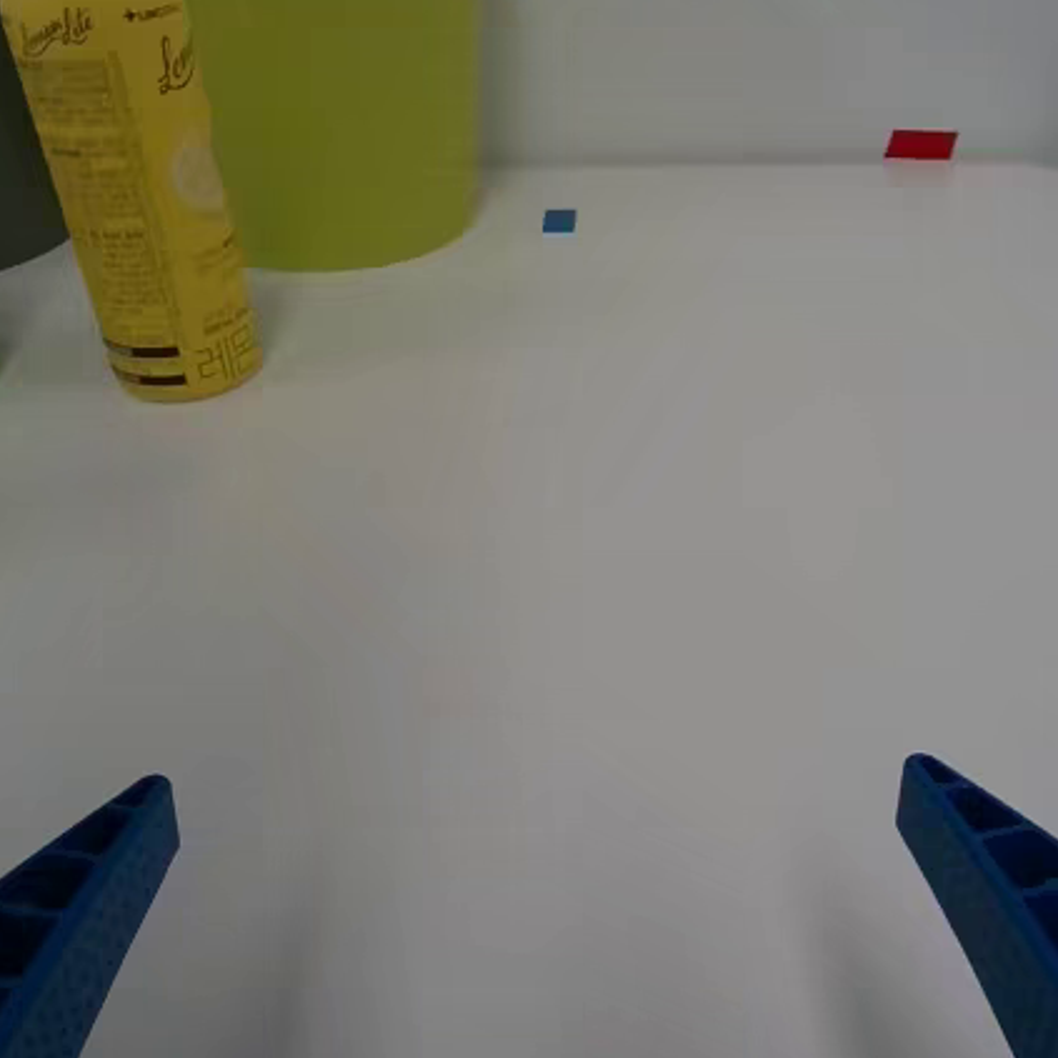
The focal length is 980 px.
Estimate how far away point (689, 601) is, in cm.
31.2
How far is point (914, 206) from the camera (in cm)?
59.2
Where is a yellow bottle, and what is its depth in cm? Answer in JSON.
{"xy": [103, 48], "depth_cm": 33.7}
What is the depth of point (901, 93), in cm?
64.0
